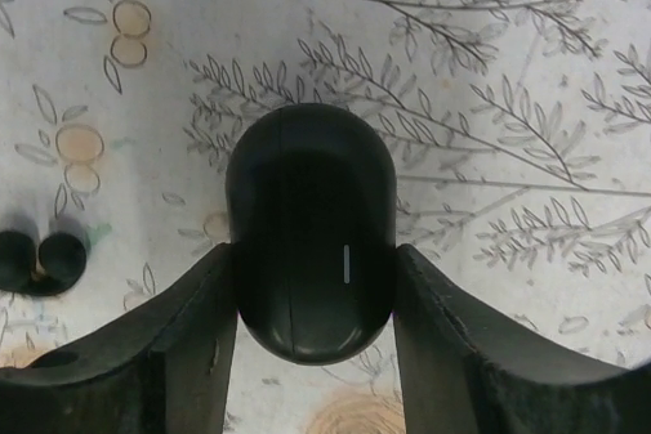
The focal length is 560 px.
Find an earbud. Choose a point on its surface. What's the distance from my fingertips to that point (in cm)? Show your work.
Where the fingertips would meet: at (315, 258), depth ≈ 14.9 cm
Earbud: at (22, 272), depth ≈ 15.0 cm
Ahead = object depth - fingertip depth = 15.0 - 14.9 = 0.1 cm
Right of the fingertips ≈ -8.0 cm
Down from the fingertips ≈ 0.4 cm
Total distance = √(ahead² + right² + down²) = √(0.1² + (-8.0)² + 0.4²) = 8.0 cm
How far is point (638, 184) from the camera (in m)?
0.149
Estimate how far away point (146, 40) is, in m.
0.138
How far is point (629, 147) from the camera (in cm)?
14.5
